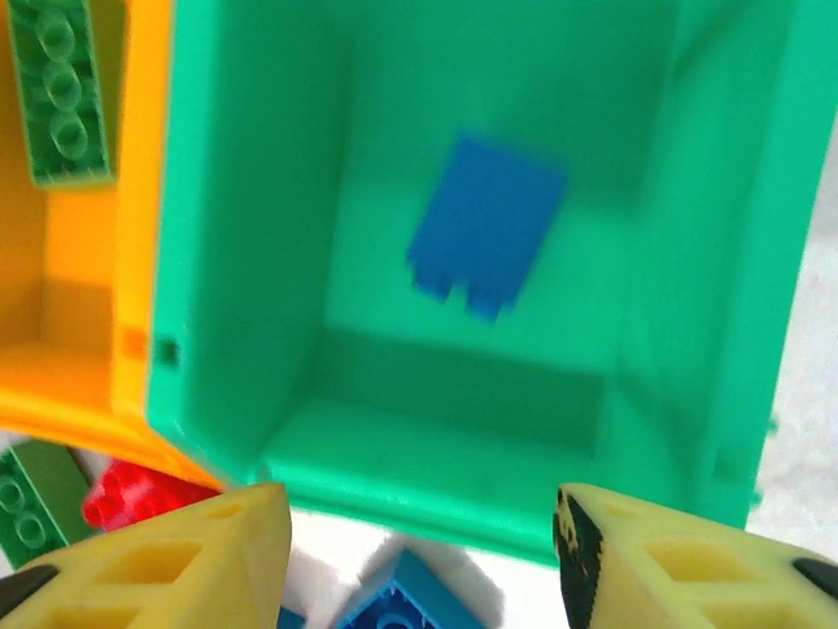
Query: To bring the blue lego at pixel x=481, y=235 to the red lego at pixel x=128, y=494, should the robot move it toward the left or the right side of the image?
Result: left
Query: left or right: which way does the blue lego at pixel x=481, y=235 go to reach the orange-yellow bin at pixel x=76, y=249?
Result: left
Query: To get to the small green brick at pixel x=66, y=39 in this view, which way must the blue lego at pixel x=481, y=235 slide, left or right?
Result: left
